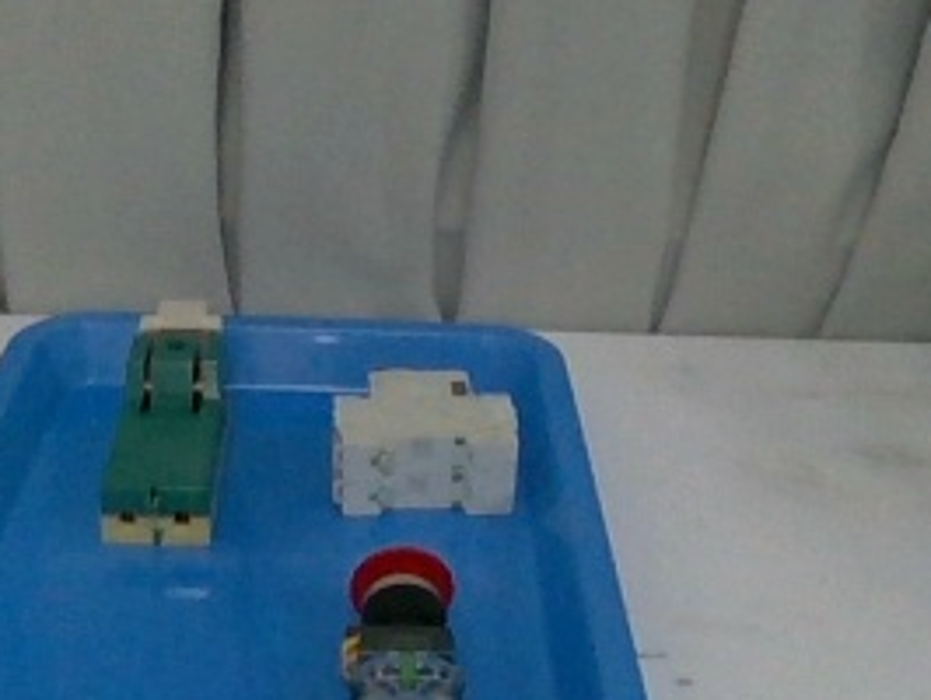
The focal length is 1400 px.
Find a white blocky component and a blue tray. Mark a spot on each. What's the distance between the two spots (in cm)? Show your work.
White blocky component: pixel (425, 442), depth: about 56.4 cm
Blue tray: pixel (92, 677), depth: about 48.9 cm
Gap across the image: about 14.5 cm
Depth gap = 56.4 - 48.9 = 7.5 cm
Total distance = sqrt(gap across the image^2 + depth gap^2) = sqrt(14.5^2 + 7.5^2) = 16.3 cm
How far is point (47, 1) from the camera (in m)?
0.64
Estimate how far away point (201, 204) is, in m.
0.69
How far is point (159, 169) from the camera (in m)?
0.68
